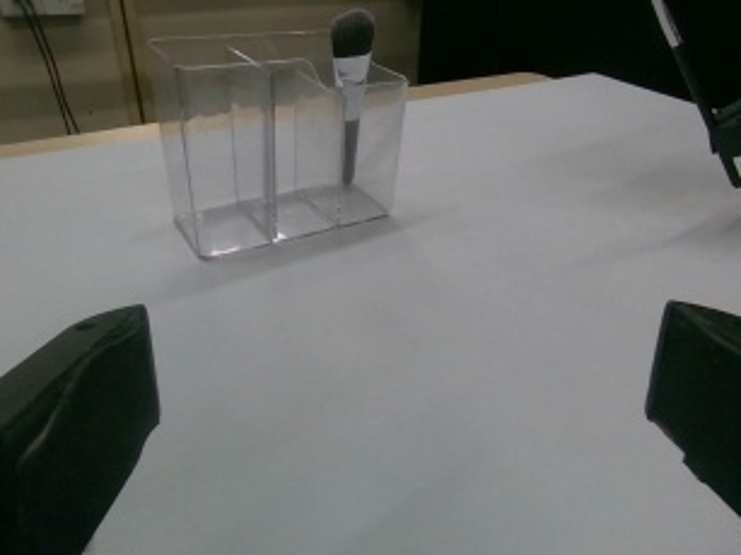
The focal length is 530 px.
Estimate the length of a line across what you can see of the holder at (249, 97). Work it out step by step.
Real span ~ 11.5 cm
Opposite edges: (276, 35), (293, 237)
Apparent span = sqrt((293 - 276)**2 + (237 - 35)**2) = 203 px
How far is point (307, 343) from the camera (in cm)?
23.7
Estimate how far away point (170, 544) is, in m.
0.160
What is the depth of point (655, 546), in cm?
16.9
